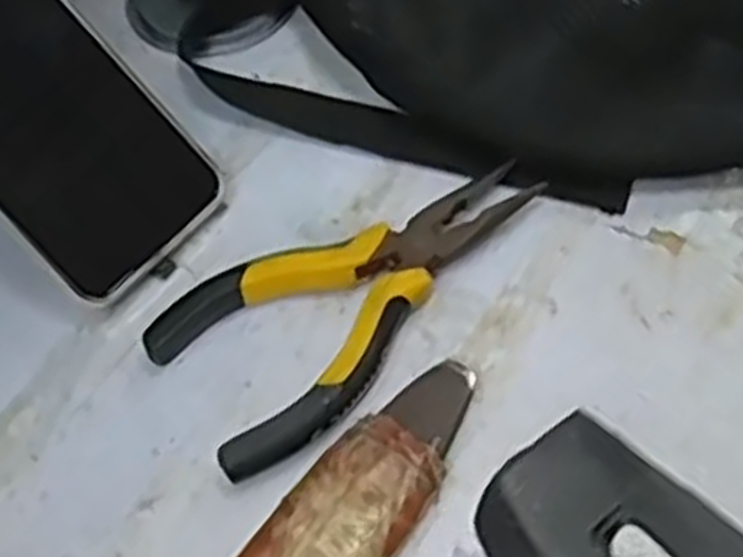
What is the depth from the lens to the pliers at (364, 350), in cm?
37.7
